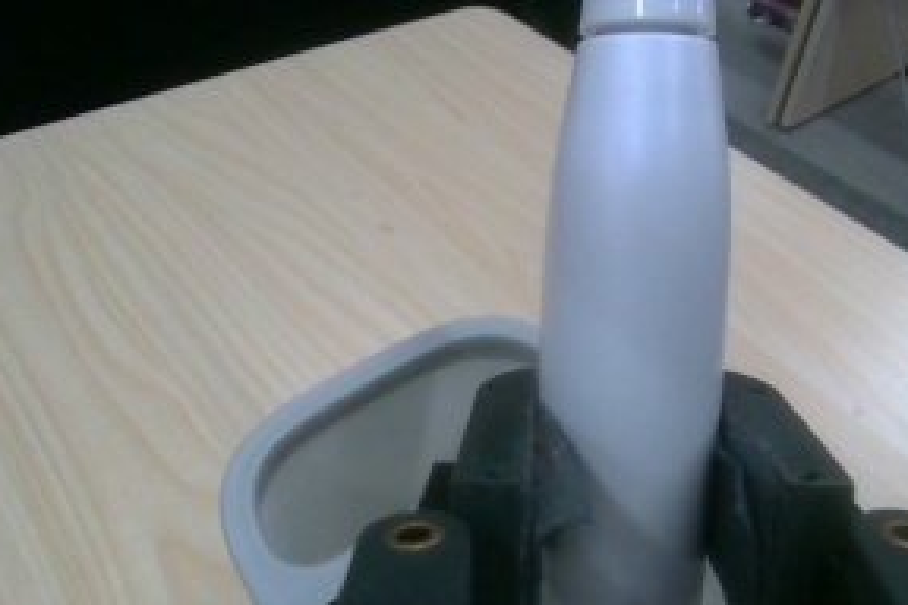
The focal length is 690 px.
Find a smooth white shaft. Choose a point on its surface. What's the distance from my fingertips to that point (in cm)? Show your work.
Where the fingertips would meet: pixel (611, 417), depth: about 11.2 cm
Smooth white shaft: pixel (638, 203), depth: about 8.2 cm
Forward = object depth - fingertip depth = 8.2 - 11.2 = -3.0 cm
Right of the fingertips: about 0.1 cm
Down from the fingertips: about -2.7 cm
Straight-line distance = sqrt(forward^2 + right^2 + down^2) = sqrt((-3.0)^2 + 0.1^2 + (-2.7)^2) = 4.0 cm
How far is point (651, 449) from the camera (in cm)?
8.7
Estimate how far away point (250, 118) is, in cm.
38.2
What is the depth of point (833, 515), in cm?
7.3
